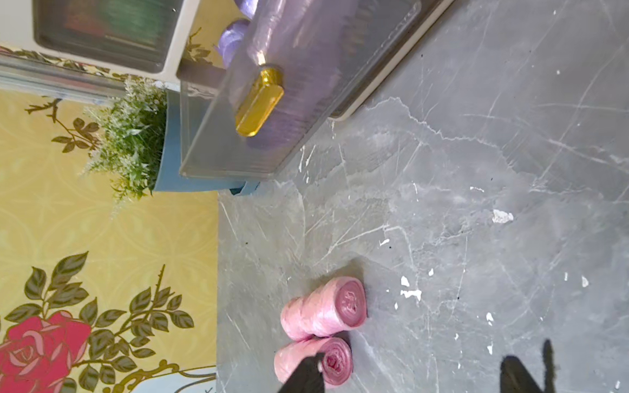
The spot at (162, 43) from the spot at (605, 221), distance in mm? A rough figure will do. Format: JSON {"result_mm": 293}
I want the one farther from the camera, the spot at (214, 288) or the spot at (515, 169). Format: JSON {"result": "spot at (214, 288)"}
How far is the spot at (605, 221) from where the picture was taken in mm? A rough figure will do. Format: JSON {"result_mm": 156}
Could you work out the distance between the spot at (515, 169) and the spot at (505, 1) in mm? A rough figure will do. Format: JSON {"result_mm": 106}
